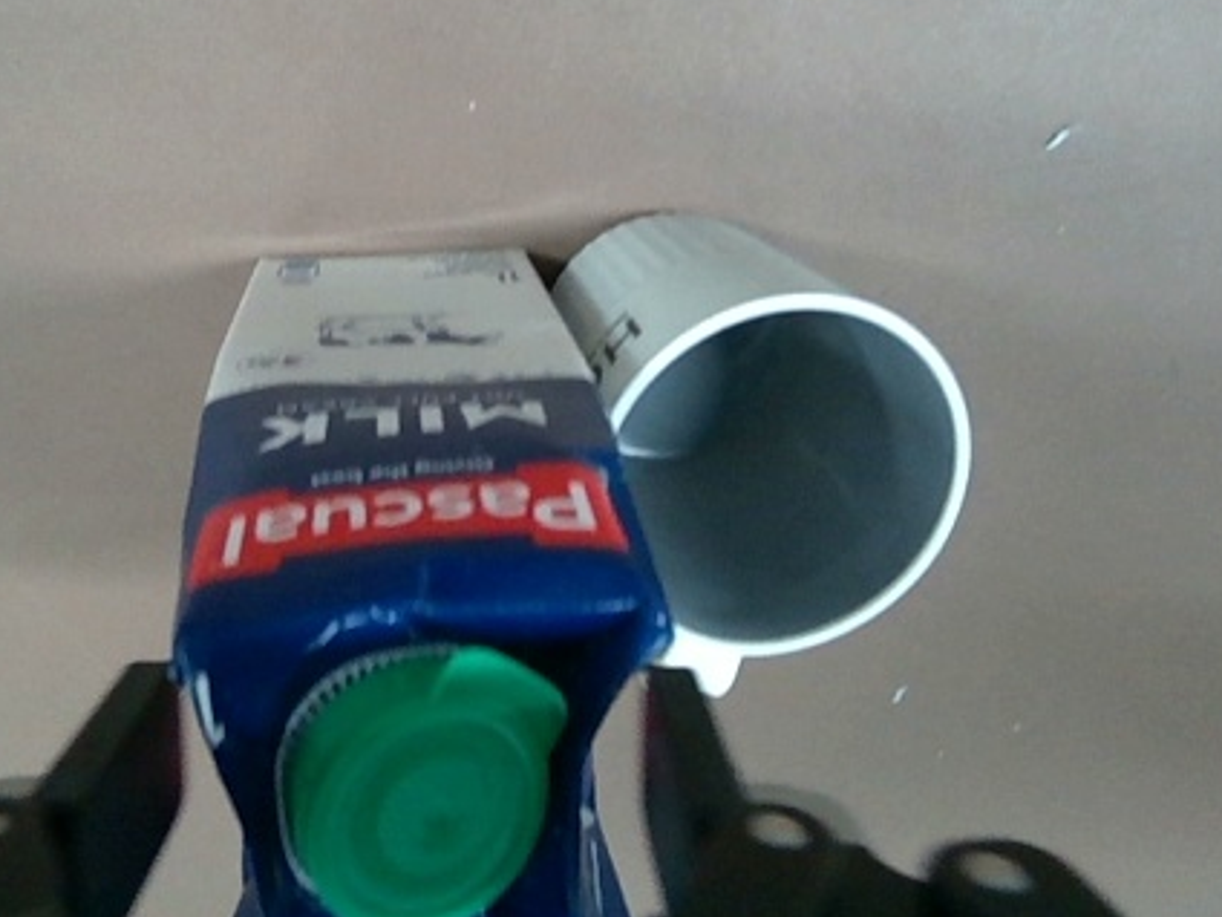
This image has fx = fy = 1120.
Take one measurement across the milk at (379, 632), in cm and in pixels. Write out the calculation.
Physical size ≈ 6.1 cm
Opposite edges: (174, 632), (670, 632)
Apparent size = 670 − 174 = 496 px
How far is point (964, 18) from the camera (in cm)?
29.8
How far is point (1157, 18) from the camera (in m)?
0.303
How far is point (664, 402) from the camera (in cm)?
31.2
